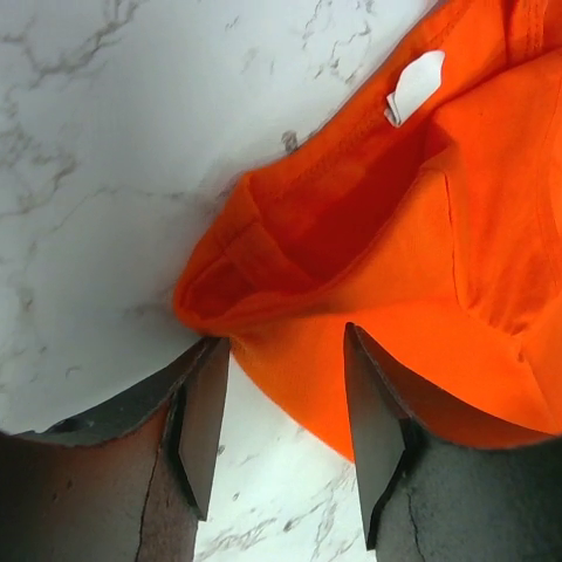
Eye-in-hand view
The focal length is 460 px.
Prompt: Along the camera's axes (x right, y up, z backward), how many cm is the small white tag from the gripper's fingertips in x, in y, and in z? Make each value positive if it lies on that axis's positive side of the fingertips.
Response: 4.9, 9.1, -1.5

